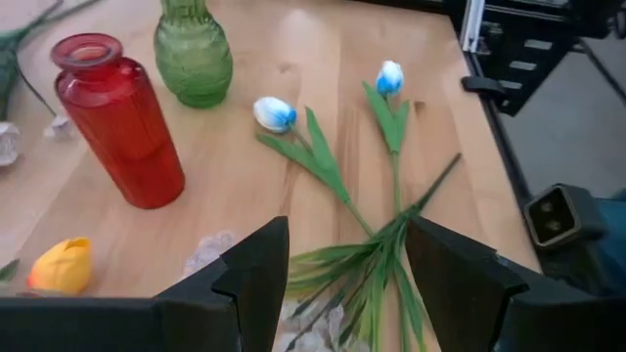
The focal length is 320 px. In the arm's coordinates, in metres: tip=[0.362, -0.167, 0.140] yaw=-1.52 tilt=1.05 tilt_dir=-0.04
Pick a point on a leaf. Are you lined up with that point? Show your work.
Leaf: pixel (377, 101)
Spot straight below the gripper: (298, 338)
Gap right in the image ≈ 0.079 m
Gap up in the image ≈ 0.244 m
Image right, in the arm's axes = (cos(yaw), sin(yaw)) = (cos(-1.52), sin(-1.52)) = (0.051, -0.999)
Image up, in the arm's axes = (-sin(yaw), cos(yaw)) = (0.999, 0.051)
Move = gap right × image right + gap up × image up = 0.079 × (0.051, -0.999) + 0.244 × (0.999, 0.051) = (0.248, -0.066) m
New position = tip + move = (0.362, -0.167) + (0.248, -0.066) = (0.610, -0.233) m
Distance to move = √(0.248² + (-0.066)²) = 0.257 m
Lined up (within 0.02 m)? 0.257 ≥ 0.02, so no
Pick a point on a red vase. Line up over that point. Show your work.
Red vase: pixel (103, 87)
Spot straight below the gripper: (298, 338)
Gap right in the image ≈ -0.132 m
Gap up in the image ≈ 0.104 m
Image right, in the arm's axes = (cos(yaw), sin(yaw)) = (cos(-1.52), sin(-1.52)) = (0.051, -0.999)
Image up, in the arm's axes = (-sin(yaw), cos(yaw)) = (0.999, 0.051)
Move = gap right × image right + gap up × image up = -0.132 × (0.051, -0.999) + 0.104 × (0.999, 0.051) = (0.097, 0.137) m
New position = tip + move = (0.362, -0.167) + (0.097, 0.137) = (0.459, -0.030) m
Distance to move = √(0.097² + 0.137²) = 0.168 m
Already lined up (within 0.02 m)? 0.168 ≥ 0.02, so no
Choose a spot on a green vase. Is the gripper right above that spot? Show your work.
Green vase: pixel (194, 58)
Spot straight below the gripper: (298, 338)
Gap right in the image ≈ -0.114 m
Gap up in the image ≈ 0.221 m
Image right, in the arm's axes = (cos(yaw), sin(yaw)) = (cos(-1.52), sin(-1.52)) = (0.051, -0.999)
Image up, in the arm's axes = (-sin(yaw), cos(yaw)) = (0.999, 0.051)
Move = gap right × image right + gap up × image up = -0.114 × (0.051, -0.999) + 0.221 × (0.999, 0.051) = (0.215, 0.125) m
New position = tip + move = (0.362, -0.167) + (0.215, 0.125) = (0.577, -0.042) m
Distance to move = √(0.215² + 0.125²) = 0.249 m
Lined up (within 0.02 m)? 0.249 ≥ 0.02, so no
